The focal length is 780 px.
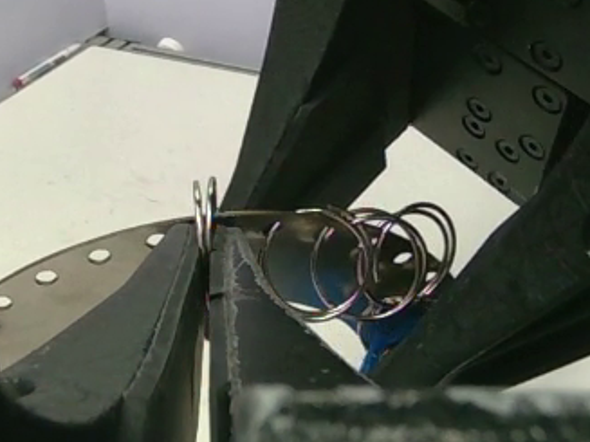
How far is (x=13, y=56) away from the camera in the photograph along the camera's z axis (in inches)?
36.56

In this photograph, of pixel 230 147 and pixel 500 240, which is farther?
pixel 230 147

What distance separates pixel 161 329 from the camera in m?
0.093

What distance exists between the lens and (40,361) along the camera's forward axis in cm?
8.2

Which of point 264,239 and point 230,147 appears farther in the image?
point 230,147

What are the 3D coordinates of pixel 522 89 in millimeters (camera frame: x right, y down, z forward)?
(46, -27, 160)

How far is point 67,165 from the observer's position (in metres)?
0.761

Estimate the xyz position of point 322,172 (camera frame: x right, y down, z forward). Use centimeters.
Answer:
(0.6, -1.1, 17.6)

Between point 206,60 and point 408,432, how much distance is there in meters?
0.964

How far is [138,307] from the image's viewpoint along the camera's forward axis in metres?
0.100

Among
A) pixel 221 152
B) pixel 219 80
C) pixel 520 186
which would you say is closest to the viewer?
pixel 520 186

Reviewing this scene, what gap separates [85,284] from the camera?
0.156 m

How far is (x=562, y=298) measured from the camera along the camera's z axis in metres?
0.133

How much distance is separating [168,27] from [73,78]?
0.551 feet

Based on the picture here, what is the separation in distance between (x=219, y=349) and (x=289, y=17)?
0.084 metres

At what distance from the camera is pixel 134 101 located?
0.864 meters

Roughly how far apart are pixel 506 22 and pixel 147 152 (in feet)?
2.138

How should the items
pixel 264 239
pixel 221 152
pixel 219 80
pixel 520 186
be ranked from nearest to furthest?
pixel 264 239, pixel 520 186, pixel 221 152, pixel 219 80

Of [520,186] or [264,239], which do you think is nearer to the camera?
[264,239]

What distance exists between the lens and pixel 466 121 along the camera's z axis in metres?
0.182

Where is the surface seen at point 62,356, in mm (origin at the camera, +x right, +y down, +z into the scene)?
(-25, 14, 84)

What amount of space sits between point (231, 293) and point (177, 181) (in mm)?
635

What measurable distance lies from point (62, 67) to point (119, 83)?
0.319 ft
